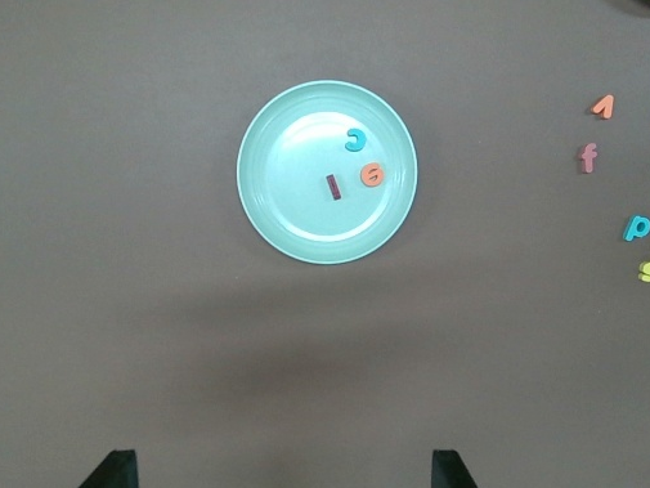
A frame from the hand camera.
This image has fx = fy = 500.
Question: From this photo, how wide is the green plate? No need to be exact. Tell me briefly.
Answer: Looks like 20 cm.

